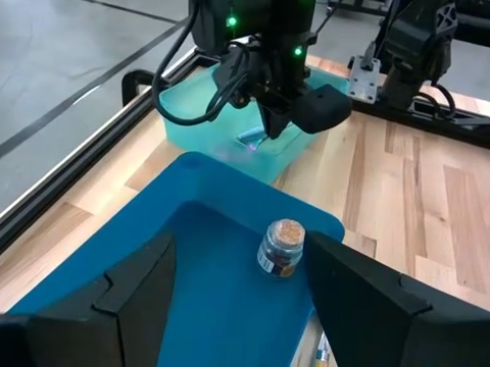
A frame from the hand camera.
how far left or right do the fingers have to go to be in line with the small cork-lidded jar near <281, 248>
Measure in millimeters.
Right: 53 mm
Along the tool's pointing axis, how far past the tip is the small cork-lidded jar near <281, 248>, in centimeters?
17.3 cm
